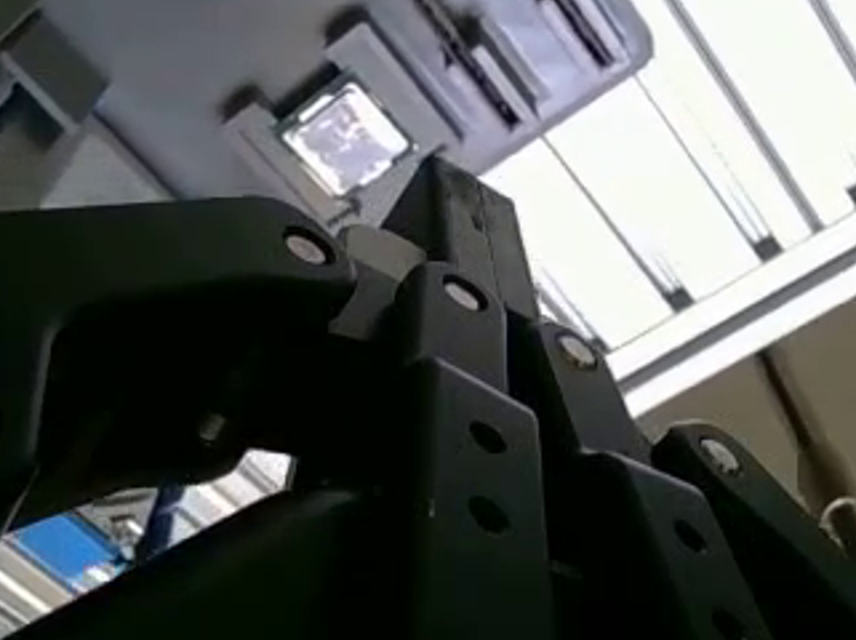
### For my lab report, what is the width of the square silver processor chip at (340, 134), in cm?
3.4 centimetres wide.

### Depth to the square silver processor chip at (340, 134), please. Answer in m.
The square silver processor chip at (340, 134) sits about 0.363 metres away.

